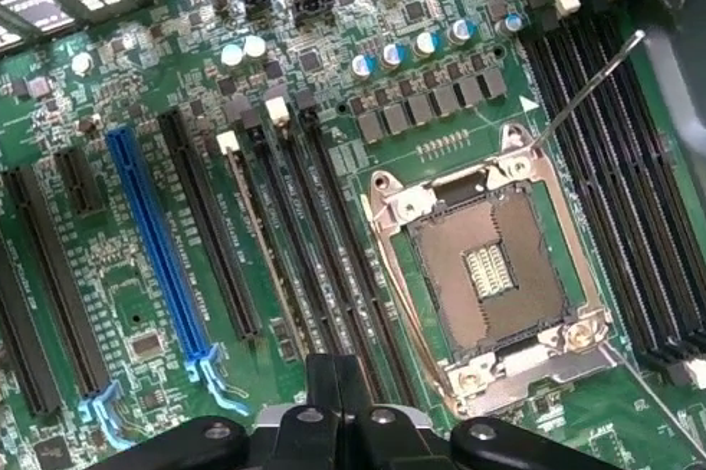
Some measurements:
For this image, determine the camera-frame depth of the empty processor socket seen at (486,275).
22.3 centimeters
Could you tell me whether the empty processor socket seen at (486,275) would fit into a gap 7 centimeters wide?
Yep
